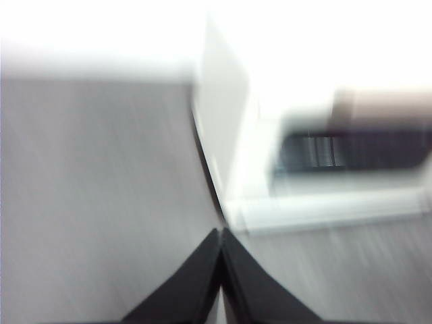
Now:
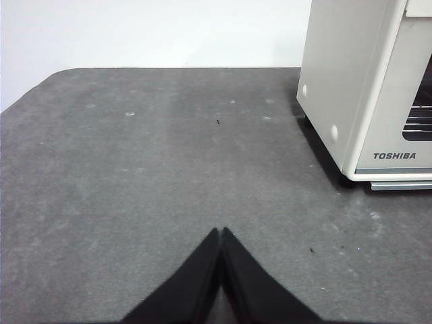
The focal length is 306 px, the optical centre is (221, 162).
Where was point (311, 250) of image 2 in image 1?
hidden
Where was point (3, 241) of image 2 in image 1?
out of view
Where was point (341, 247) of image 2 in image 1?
hidden
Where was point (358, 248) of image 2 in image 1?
hidden
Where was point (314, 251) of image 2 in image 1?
hidden
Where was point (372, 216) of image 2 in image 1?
hidden
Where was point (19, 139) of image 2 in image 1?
out of view
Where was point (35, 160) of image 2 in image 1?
out of view
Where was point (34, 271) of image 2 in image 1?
out of view
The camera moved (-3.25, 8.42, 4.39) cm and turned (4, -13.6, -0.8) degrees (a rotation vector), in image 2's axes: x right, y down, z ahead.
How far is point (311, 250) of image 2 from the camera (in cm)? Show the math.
In image 1: hidden, so can't triangulate
Depth by eye ~ 26.7 cm
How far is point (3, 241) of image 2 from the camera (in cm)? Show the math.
In image 1: out of view, so can't triangulate
Depth by eye ~ 27.3 cm
